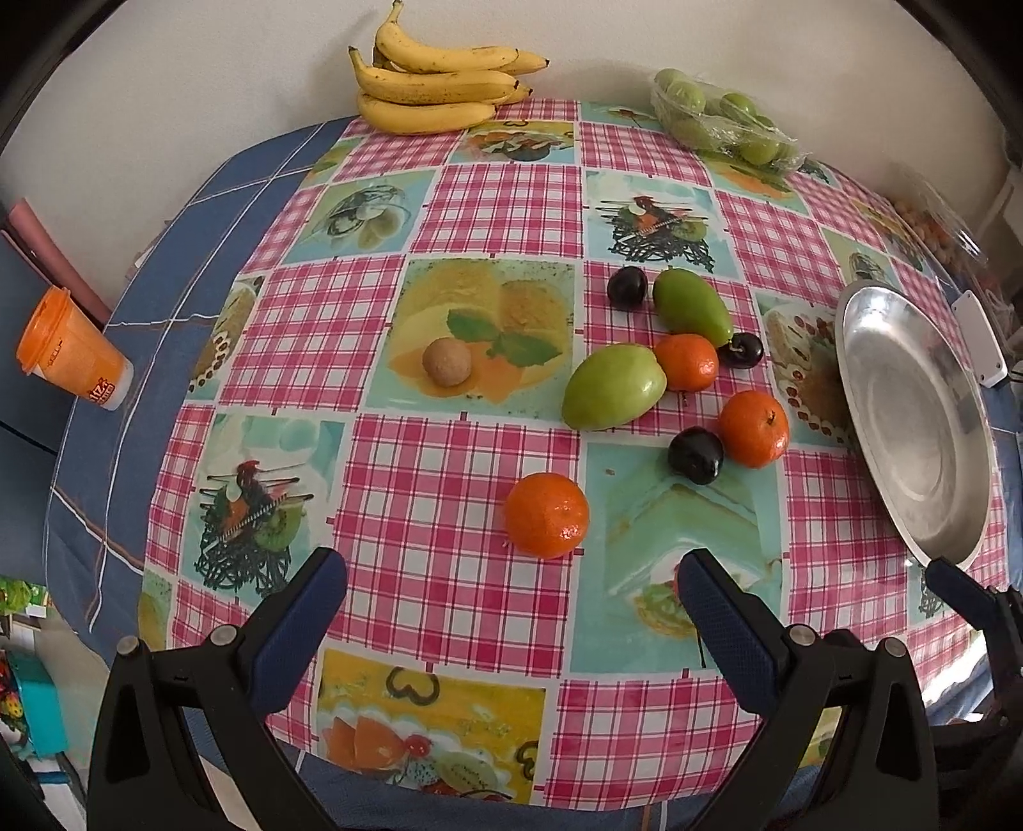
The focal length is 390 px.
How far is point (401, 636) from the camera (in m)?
0.17
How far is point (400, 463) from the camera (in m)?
0.20
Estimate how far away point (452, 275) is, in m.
0.24
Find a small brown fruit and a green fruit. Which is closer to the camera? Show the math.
Small brown fruit: at (445, 358), depth ≈ 19.6 cm
Green fruit: at (619, 382), depth ≈ 17.0 cm
Comparison: 17.0 < 19.6
Closer to the camera: green fruit
